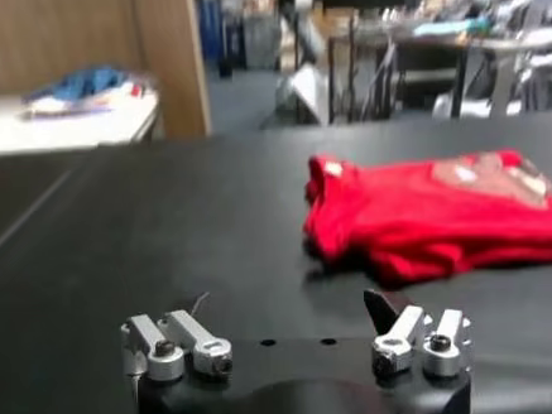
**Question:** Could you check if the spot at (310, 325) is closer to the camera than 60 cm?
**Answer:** yes

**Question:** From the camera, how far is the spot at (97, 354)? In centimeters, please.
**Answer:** It's 28.2 cm away.

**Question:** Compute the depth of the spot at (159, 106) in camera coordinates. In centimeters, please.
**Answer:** 121.3 cm, roughly.

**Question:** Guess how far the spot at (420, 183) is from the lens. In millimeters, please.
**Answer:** I'd say 418 mm.

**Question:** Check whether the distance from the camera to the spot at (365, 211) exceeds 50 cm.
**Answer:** no

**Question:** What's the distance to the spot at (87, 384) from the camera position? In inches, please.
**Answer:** The spot at (87, 384) sits about 10.2 in away.

